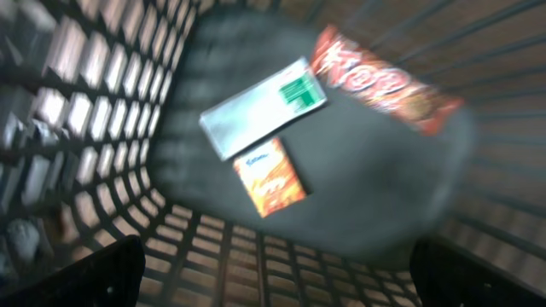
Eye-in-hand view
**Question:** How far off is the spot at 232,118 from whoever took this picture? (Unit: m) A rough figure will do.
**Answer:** 0.29 metres

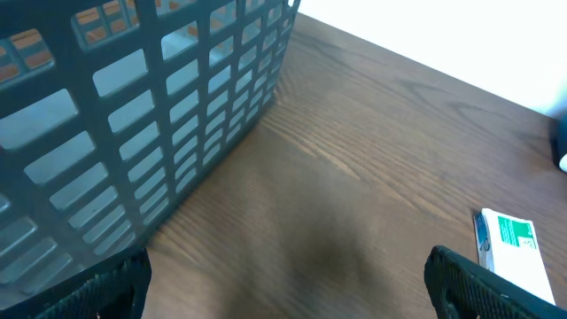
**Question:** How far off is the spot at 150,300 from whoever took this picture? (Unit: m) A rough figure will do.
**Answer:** 0.23 metres

